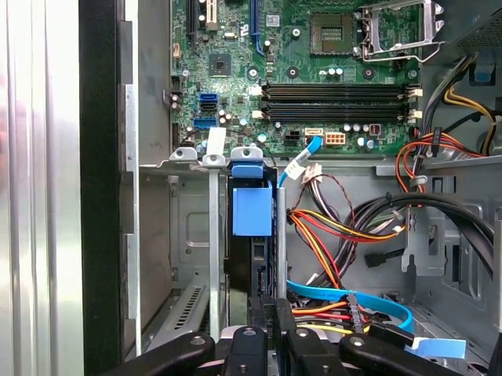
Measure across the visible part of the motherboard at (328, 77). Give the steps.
True span ~ 25.2 cm
Edges: (170, 77), (419, 77)
Apparent span = 419 - 170 = 249 px
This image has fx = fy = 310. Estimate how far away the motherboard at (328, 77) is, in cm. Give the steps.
Distance = focal length * true span / apparent span = 310 * 25.2 / 249 = 31.4 cm
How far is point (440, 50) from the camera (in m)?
0.292
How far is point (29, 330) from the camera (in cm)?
34.0
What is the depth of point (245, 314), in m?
0.177
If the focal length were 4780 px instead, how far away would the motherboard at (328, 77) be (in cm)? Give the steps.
Distance = focal length * true span / apparent span = 4780 * 25.2 / 249 = 483.8 cm
